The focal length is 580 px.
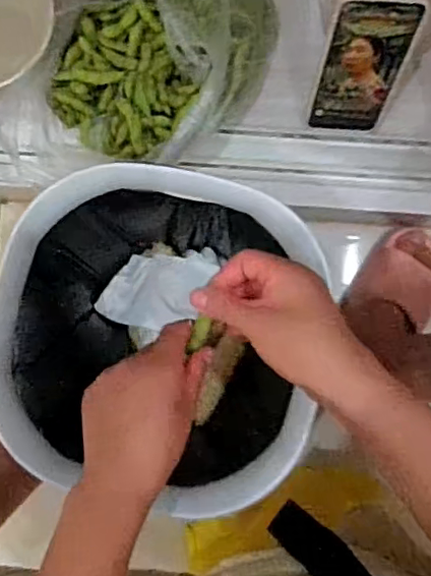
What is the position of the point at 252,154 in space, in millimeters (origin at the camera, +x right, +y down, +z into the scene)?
(40, -149, 647)

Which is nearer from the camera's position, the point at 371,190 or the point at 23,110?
the point at 23,110

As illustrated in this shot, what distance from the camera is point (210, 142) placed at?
0.641m

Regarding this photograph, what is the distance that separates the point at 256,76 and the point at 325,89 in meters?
0.081

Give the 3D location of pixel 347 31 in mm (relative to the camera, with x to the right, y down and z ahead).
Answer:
(115, -228, 523)

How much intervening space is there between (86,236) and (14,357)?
140 mm

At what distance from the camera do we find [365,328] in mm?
734

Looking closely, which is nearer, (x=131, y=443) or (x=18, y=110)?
(x=131, y=443)

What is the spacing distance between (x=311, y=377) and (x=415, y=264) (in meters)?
0.397

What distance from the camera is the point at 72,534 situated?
354 millimetres

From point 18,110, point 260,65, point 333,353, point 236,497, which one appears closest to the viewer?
point 333,353

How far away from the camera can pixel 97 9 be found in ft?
1.956

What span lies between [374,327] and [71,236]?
39.4 centimetres

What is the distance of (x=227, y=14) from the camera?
56.1 cm

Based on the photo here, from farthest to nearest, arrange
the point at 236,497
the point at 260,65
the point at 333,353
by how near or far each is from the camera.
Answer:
the point at 260,65 → the point at 236,497 → the point at 333,353

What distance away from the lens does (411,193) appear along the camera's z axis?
66.4 centimetres

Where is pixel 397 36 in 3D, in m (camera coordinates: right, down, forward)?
(0.161, -0.225, 0.530)

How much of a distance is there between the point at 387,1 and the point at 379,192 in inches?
8.57

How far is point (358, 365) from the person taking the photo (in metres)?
0.363

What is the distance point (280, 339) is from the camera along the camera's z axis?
38.0cm

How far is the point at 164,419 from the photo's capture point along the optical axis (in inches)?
15.06

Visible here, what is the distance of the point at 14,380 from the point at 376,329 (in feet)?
1.450

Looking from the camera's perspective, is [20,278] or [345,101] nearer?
[20,278]
